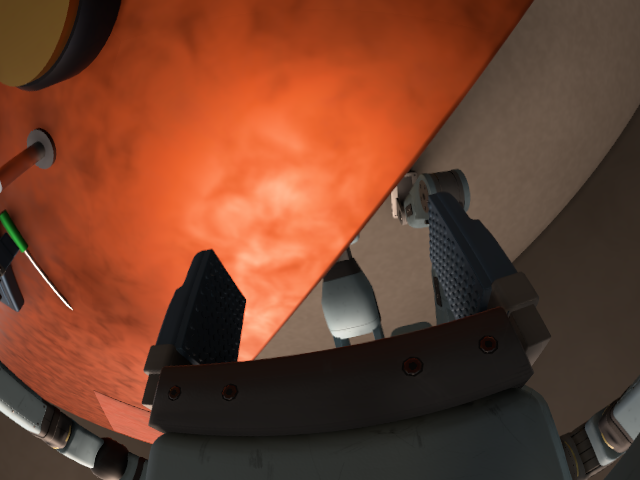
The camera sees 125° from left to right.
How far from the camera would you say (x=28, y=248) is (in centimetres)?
34.2

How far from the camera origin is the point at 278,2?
19.0cm

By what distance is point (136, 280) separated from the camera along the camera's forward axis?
15.43 inches

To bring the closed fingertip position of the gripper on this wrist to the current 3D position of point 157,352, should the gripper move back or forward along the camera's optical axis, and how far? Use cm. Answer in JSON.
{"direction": "back", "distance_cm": 4.8}

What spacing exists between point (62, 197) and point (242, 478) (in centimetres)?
43.1

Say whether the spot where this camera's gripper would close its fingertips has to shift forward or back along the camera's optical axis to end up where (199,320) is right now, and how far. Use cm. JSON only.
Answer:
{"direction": "back", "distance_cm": 3.1}

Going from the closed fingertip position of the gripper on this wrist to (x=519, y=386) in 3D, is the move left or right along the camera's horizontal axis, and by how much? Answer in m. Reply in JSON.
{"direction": "right", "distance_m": 0.042}

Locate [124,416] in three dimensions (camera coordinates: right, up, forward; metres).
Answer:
(-0.881, -0.795, 0.949)

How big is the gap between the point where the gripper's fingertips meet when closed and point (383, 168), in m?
0.195

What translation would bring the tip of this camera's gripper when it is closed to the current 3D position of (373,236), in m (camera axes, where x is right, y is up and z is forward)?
(0.264, 0.024, 1.315)

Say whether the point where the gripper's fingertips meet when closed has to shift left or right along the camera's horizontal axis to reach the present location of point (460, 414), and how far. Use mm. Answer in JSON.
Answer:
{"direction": "right", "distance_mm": 25}

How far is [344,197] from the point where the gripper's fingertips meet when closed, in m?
0.196

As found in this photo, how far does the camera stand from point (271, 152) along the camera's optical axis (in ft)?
0.924

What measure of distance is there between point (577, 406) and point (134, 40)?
187.4 centimetres

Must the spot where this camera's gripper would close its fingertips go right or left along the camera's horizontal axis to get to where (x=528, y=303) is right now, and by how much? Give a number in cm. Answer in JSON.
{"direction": "right", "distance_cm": 5.3}

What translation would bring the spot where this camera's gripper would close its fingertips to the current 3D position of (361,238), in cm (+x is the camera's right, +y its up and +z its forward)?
(20.4, 1.4, 132.0)

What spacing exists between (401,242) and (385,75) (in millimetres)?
1304

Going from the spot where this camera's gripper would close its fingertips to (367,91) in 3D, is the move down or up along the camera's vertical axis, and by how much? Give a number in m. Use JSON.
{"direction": "up", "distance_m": 0.144}

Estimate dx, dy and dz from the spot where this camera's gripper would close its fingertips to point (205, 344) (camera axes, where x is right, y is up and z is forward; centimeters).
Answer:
(-4.6, -3.3, -3.1)

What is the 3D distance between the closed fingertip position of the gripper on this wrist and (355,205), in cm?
20.3
